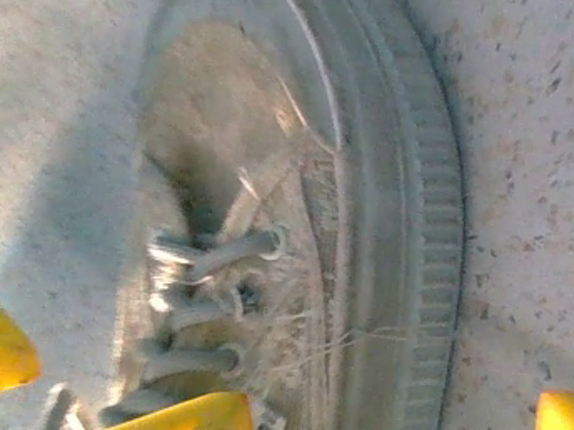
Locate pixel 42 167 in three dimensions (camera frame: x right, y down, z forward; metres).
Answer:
(-0.119, -0.024, 0.341)

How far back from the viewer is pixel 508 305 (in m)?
0.168

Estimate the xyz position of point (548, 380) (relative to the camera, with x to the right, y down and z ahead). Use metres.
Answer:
(0.066, 0.042, 0.160)

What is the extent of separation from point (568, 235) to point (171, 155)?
11.4 cm

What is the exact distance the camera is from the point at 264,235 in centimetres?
16.4

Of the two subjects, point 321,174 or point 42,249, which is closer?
point 321,174

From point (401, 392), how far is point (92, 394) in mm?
179

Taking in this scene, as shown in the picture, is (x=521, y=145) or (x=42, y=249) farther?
(x=42, y=249)

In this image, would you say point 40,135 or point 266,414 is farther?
point 40,135

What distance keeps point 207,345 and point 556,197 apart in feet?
0.313

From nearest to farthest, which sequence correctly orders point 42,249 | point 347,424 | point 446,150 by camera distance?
point 347,424 → point 446,150 → point 42,249

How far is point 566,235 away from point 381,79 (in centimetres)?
6.2

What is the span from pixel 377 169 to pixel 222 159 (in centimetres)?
4.9

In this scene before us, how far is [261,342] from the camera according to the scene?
0.160m

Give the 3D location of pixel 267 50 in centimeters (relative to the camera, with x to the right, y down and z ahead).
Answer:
(-0.5, -4.1, 16.4)

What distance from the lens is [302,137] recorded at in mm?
160

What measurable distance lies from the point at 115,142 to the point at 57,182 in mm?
50

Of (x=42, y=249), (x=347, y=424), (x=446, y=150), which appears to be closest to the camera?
(x=347, y=424)

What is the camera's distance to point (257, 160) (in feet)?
0.556

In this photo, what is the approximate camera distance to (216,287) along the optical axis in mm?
169

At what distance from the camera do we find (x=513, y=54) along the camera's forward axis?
170 millimetres

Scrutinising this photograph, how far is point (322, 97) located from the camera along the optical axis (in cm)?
15.9

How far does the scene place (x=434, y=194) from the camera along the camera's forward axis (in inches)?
6.59
